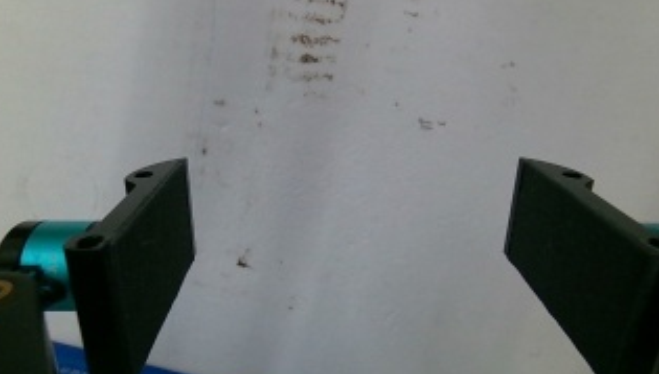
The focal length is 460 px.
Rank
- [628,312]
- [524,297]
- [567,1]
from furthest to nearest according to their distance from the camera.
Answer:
[524,297] → [567,1] → [628,312]

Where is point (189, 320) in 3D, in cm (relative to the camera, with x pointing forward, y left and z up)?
(30.0, 9.3, -8.9)

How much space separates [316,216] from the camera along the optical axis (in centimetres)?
28.7

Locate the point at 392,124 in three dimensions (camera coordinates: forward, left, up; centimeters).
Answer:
(27.7, -3.8, 3.8)

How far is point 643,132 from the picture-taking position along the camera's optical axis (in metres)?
0.276

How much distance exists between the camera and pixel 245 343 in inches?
11.87

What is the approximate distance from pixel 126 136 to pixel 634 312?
0.279 metres

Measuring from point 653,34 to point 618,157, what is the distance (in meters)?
0.073

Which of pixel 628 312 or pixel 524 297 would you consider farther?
pixel 524 297

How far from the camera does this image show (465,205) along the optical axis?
0.932 feet

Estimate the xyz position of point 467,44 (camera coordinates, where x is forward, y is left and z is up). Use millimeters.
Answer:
(269, -81, 84)

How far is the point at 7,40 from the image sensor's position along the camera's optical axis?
27.4cm

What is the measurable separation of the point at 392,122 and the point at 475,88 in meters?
0.053

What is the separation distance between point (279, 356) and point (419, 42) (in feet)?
0.717

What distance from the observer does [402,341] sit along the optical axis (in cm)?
29.9

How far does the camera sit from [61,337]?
11.83 inches

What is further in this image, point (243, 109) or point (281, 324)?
point (281, 324)

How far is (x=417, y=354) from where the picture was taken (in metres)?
0.300

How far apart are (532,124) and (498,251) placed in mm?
81

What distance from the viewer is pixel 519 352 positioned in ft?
0.982

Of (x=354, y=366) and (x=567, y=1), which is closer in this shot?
(x=567, y=1)

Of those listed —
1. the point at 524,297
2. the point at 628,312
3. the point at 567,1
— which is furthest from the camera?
the point at 524,297

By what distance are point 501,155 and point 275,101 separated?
5.56 inches
